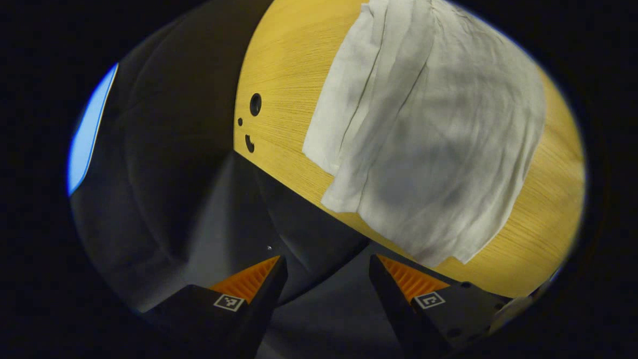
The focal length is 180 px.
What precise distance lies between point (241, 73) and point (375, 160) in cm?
44.6

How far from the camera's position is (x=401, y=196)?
15.0 cm

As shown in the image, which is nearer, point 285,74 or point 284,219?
point 285,74

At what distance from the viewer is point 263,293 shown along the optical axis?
7.8 centimetres

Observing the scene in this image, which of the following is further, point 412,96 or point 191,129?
point 191,129

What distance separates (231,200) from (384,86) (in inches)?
17.94

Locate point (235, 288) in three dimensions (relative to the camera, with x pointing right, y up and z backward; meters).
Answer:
(-0.052, -0.075, -0.077)

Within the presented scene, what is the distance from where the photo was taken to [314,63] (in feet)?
0.620

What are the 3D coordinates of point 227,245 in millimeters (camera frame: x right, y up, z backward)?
(-256, -205, -398)

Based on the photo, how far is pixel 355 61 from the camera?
0.145 meters

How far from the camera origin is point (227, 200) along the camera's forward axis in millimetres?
426

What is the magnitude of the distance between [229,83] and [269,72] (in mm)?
175

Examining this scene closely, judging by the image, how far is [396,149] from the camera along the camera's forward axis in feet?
0.474

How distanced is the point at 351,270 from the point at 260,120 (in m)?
0.470

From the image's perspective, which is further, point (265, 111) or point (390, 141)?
point (265, 111)

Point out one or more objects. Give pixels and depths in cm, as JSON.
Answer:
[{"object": "yellow wooden table", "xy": [283, 68], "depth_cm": 23.4}]

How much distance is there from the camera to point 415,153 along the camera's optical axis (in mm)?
132

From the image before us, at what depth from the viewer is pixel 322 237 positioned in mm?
501
